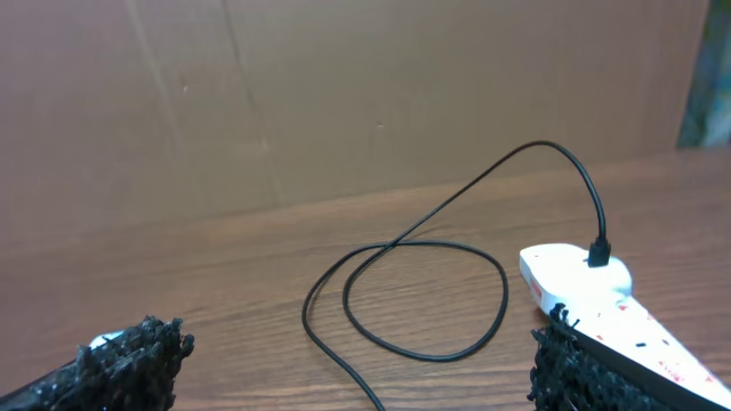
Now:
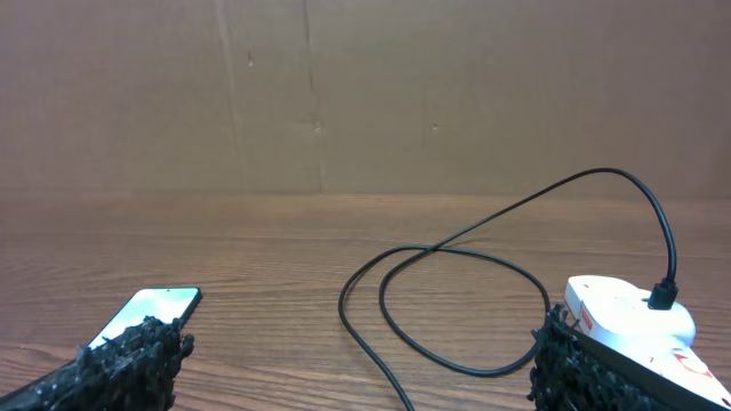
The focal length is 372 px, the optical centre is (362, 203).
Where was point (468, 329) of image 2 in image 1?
[432, 317]
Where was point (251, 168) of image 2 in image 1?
[204, 193]
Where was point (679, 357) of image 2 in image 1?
[622, 308]
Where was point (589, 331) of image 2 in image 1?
[540, 300]
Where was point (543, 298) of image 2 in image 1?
[500, 275]
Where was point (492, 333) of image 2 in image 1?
[455, 317]
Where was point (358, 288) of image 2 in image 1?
[322, 296]
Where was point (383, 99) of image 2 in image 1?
[324, 106]
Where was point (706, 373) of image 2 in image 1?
[647, 318]
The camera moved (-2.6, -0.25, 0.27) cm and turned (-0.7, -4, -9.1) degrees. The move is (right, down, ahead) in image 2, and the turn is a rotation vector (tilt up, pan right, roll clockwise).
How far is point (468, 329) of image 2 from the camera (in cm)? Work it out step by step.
Match in image 1: (432, 317)
Lens distortion: small
With the camera's turn undone = (432, 317) rotated by (0.7, 4, 9.1) degrees = (440, 325)
Parallax in x = 440 − 468 = -28 px
Pixels from centre = 440 − 362 = 78 px
Depth = (focal length × move right − pixels from centre × move ahead) ÷ parallax = (372 × (-2.6) − 78 × 0.27) ÷ (-28) = (-967.2 − 21.06) ÷ (-28) = -988.26 ÷ (-28) = 35.3 cm
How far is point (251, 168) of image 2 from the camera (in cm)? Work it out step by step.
Match in image 1: (204, 193)
Lens distortion: small
With the camera's turn undone = (204, 193) rotated by (0.7, 4, 9.1) degrees = (237, 167)
Parallax in x = 237 − 251 = -14 px
Pixels from centre = 237 − 362 = -125 px
Depth = (focal length × move right − pixels from centre × move ahead) ÷ parallax = (372 × (-2.6) − (-125) × 0.27) ÷ (-14) = (-967.2 − (-33.75)) ÷ (-14) = -933.45 ÷ (-14) = 66.7 cm
